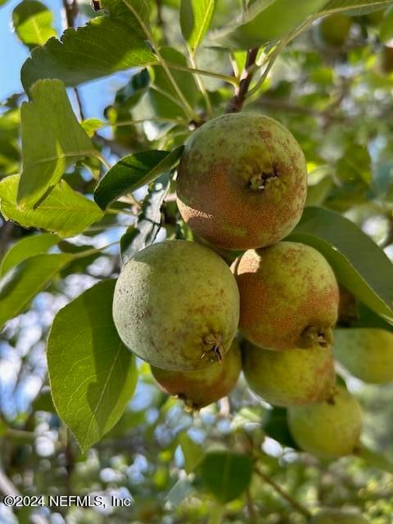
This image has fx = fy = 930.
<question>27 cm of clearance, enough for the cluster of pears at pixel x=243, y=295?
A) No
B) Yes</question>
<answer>B)</answer>
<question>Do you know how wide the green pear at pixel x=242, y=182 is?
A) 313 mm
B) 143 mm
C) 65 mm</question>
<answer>C)</answer>
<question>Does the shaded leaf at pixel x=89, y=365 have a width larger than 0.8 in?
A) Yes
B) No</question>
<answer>A)</answer>
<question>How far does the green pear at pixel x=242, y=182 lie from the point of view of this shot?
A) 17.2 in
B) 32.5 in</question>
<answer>A)</answer>
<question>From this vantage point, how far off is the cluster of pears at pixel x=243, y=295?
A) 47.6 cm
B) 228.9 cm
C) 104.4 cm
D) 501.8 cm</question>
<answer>A)</answer>
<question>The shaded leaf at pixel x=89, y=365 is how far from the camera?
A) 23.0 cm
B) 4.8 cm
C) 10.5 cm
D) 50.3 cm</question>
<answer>D)</answer>
